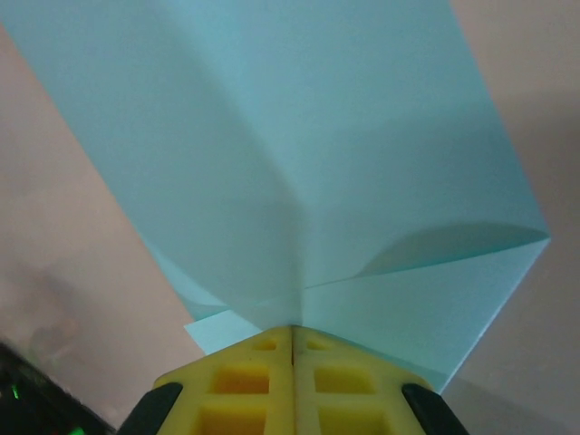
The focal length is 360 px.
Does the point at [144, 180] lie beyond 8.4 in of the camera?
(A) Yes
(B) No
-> (B) No
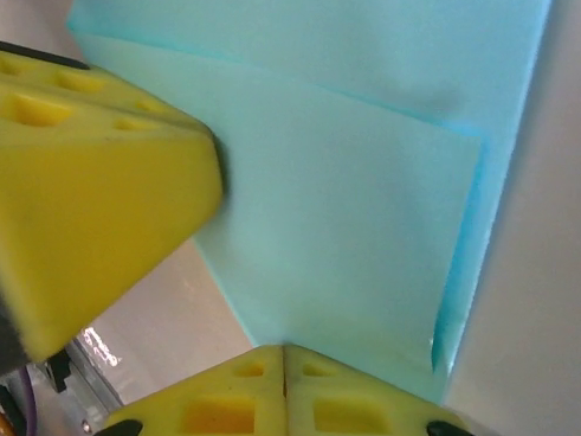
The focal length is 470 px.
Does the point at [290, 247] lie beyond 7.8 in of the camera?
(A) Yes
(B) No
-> (B) No
